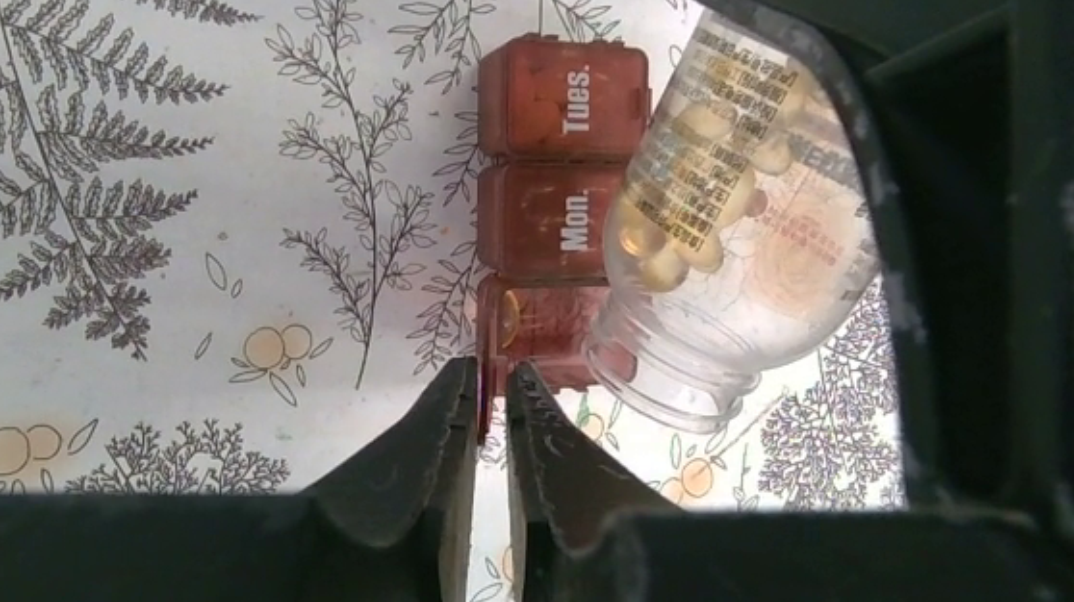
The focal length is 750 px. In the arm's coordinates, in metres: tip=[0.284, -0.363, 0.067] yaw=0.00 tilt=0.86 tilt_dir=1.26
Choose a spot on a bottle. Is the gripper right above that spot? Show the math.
Bottle: pixel (738, 229)
Spot straight below the gripper: (427, 341)
Offset right in the picture ≈ 0.031 m
Offset up in the picture ≈ 0.030 m
Picture right, in the arm's axes = (cos(yaw), sin(yaw)) = (cos(0.00), sin(0.00)) = (1.000, 0.000)
Picture up, in the arm's axes = (-sin(yaw), cos(yaw)) = (0.000, 1.000)
Move = offset right × picture right + offset up × picture up = 0.031 × (1.000, 0.000) + 0.030 × (0.000, 1.000) = (0.031, 0.030) m
Target = tip + move = (0.284, -0.363) + (0.031, 0.030) = (0.315, -0.333) m
Length of the move = √(0.031² + 0.030²) = 0.043 m
Lined up (within 0.02 m)? 0.043 ≥ 0.02, so no
